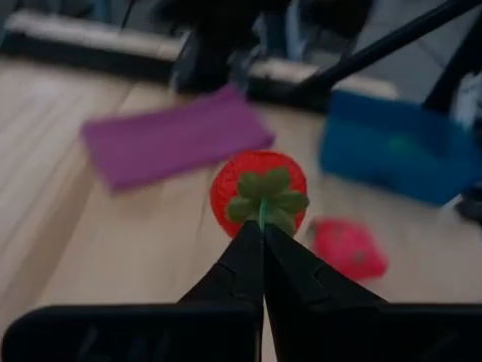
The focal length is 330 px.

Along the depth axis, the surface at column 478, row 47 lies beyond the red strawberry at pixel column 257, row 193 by 321 mm.
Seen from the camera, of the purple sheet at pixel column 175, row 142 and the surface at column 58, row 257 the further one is the purple sheet at pixel column 175, row 142.
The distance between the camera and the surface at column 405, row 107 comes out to 473 mm.
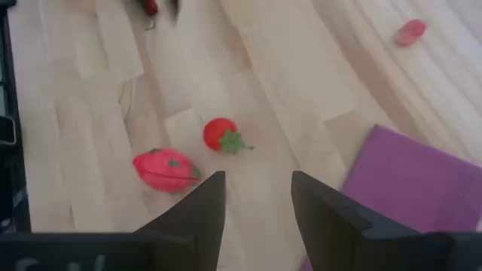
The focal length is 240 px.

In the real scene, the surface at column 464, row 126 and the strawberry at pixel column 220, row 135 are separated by 266 mm, point to point.
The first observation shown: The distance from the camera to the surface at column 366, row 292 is 63 mm.
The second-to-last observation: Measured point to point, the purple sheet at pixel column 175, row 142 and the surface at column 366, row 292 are 364 mm apart.
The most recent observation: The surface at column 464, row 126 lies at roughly 264 mm from the camera.
